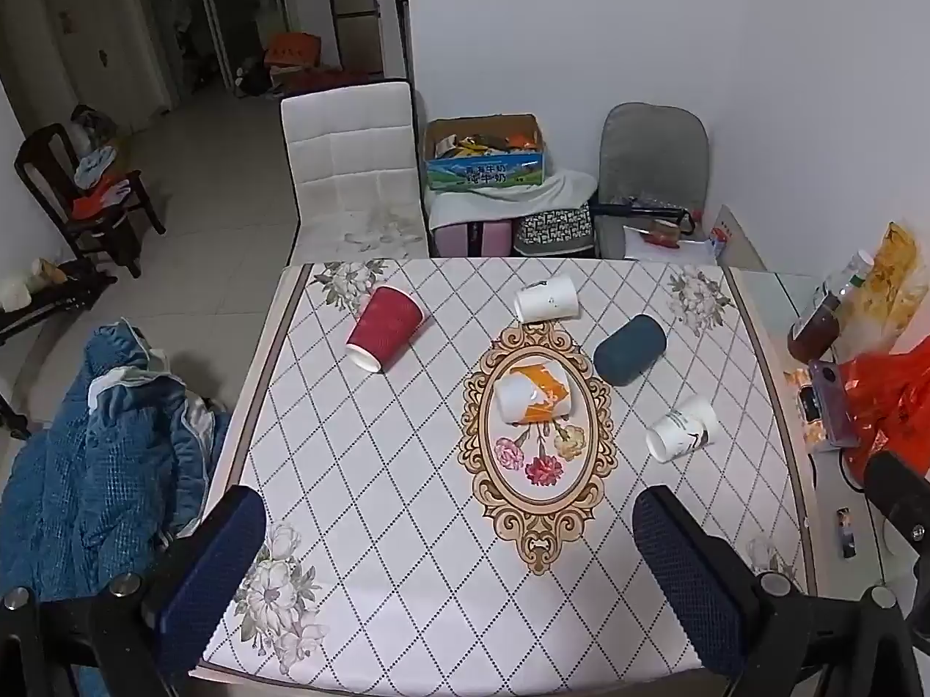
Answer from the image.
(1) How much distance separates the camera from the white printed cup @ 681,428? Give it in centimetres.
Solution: The camera is 53.9 centimetres from the white printed cup @ 681,428.
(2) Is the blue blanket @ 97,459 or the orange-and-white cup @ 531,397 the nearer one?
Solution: the orange-and-white cup
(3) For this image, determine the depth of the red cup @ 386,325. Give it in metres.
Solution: That's 0.655 metres.
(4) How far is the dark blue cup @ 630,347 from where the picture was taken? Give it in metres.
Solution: That's 0.616 metres.
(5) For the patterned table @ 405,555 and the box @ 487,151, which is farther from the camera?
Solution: The box is further away.
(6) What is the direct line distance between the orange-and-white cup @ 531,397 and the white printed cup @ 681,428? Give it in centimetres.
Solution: They're about 21.2 centimetres apart.
